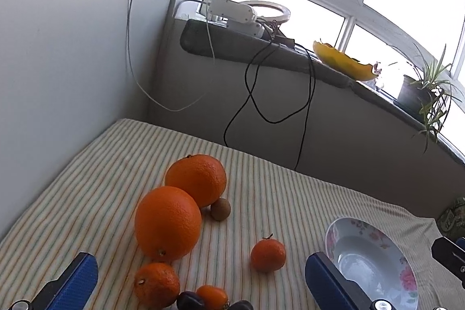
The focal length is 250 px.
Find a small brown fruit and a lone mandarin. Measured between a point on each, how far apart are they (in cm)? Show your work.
Small brown fruit: at (220, 208), depth ≈ 28.4 cm
Lone mandarin: at (268, 255), depth ≈ 23.0 cm
Gap across the image ≈ 6.1 cm
Depth gap = 28.4 − 23.0 = 5.4 cm
Straight-line distance = √(gap across the image² + depth gap²) = √(6.1² + 5.4²) = 8.1 cm
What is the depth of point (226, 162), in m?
0.39
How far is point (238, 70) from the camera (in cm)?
51.4
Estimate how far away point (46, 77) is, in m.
0.20
